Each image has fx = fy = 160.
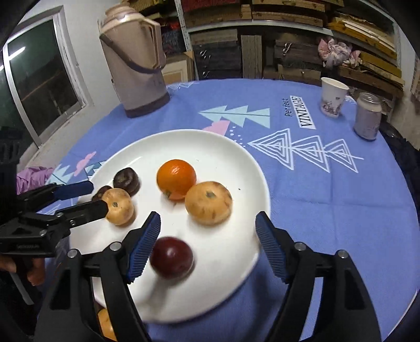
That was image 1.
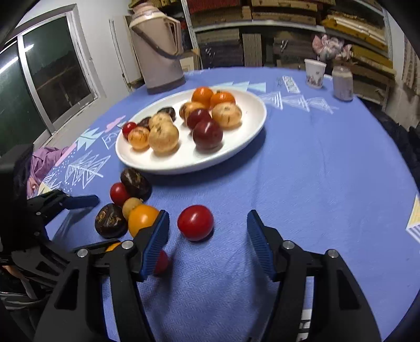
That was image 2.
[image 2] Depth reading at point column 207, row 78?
Somewhere near 53.0 cm.
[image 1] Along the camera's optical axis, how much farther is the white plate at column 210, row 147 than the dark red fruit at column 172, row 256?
Close to 11.6 cm.
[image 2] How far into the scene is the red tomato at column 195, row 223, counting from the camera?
Maybe 13.2 cm.
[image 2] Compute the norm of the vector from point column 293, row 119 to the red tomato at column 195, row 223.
It's about 25.1 cm.
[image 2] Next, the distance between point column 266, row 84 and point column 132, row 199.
approx 46.9 cm
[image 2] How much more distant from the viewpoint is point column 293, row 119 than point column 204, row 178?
My estimate is 5.7 cm.
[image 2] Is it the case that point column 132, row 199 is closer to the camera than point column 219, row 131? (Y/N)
Y
